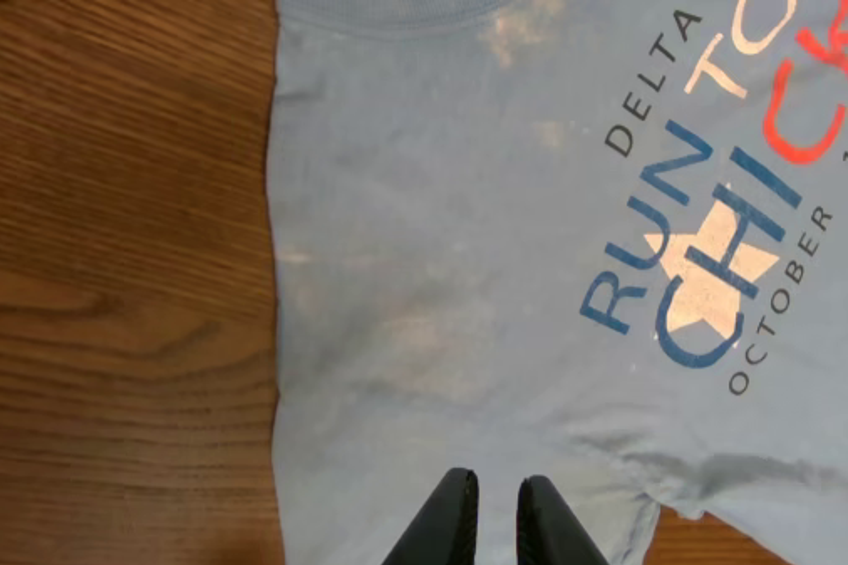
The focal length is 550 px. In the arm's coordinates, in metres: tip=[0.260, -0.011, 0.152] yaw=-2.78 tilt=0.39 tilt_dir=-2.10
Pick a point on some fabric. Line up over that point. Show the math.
Fabric: at (654, 220)
Where the gripper would land: (390, 303)
Error right in the picture ≈ 0.133 m
Error up in the picture ≈ 0.035 m
Picture right, in the arm's axes = (cos(yaw), sin(yaw)) = (cos(-2.78), sin(-2.78)) = (-0.935, -0.354)
Picture up, in the arm's axes = (-sin(yaw), cos(yaw)) = (0.354, -0.935)
Move = error right · picture right + error up · picture up = 0.133 · (-0.935, -0.354) + 0.035 · (0.354, -0.935) = (-0.112, -0.080) m
Target = tip + move = (0.260, -0.011) + (-0.112, -0.080) = (0.148, -0.091) m
Distance to move = √((-0.112)² + (-0.080)²) = 0.138 m
Lined up already (within 0.02 m)? 0.138 ≥ 0.02, so no
